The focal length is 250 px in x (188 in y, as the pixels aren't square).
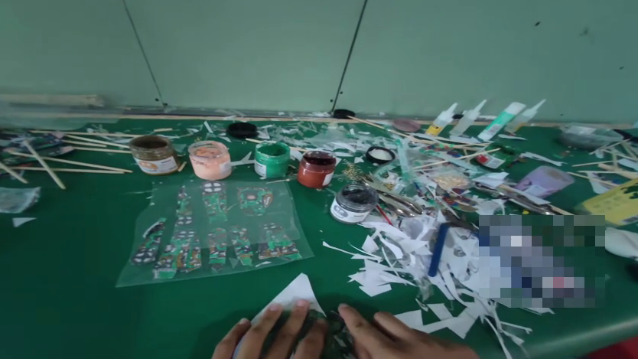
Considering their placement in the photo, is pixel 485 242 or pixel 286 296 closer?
pixel 286 296

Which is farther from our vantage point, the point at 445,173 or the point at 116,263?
the point at 445,173

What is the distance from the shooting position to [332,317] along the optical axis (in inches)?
8.65

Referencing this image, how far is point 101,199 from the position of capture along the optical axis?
0.967ft

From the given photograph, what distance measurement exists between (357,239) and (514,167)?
47.1cm

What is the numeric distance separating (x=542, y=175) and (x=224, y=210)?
0.517m

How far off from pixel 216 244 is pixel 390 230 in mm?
220

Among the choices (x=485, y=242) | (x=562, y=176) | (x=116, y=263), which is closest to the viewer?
(x=116, y=263)

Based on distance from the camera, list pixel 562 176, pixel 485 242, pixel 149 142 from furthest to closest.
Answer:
pixel 562 176 → pixel 485 242 → pixel 149 142

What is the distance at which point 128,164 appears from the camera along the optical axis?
357 mm

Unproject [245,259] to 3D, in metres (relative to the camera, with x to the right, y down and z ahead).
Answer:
(-0.081, 0.115, 0.251)

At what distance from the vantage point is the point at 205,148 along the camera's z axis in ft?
1.233

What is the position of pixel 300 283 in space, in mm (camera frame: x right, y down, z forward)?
(-20, 147, 243)

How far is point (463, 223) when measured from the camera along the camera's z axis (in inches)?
14.71

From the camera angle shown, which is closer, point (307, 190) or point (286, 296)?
point (286, 296)

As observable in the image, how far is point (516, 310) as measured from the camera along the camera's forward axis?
0.264 meters

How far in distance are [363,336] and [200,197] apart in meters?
0.284

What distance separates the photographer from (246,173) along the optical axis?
0.390 meters

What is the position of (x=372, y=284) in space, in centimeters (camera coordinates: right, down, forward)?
(5.9, 15.5, 25.9)

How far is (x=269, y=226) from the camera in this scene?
30.7 cm

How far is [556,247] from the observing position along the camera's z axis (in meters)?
0.374

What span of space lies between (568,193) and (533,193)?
0.124m

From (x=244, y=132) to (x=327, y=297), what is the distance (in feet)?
1.326
